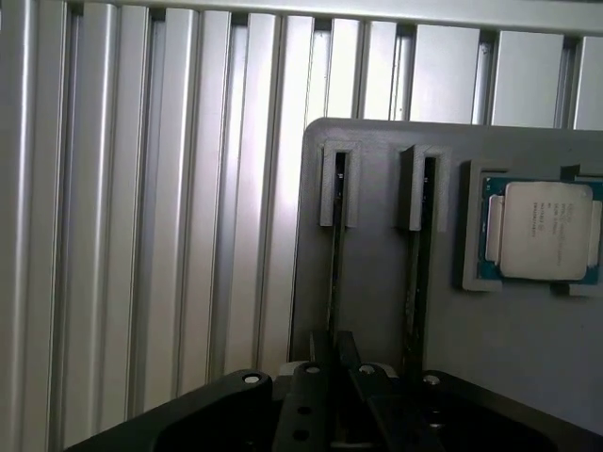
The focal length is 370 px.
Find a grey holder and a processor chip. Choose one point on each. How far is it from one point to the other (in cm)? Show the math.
Grey holder: pixel (528, 349), depth ≈ 17.5 cm
Processor chip: pixel (541, 231), depth ≈ 15.9 cm
Offset across the image ≈ 5.7 cm
Depth offset = 17.5 − 15.9 = 1.6 cm
Distance = √(offset across the image² + depth offset²) = √(5.7² + 1.6²) = 5.9 cm
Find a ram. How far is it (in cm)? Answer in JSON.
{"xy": [336, 254], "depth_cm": 16.9}
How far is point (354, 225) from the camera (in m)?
0.153
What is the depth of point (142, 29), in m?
0.179
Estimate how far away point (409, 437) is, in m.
0.073
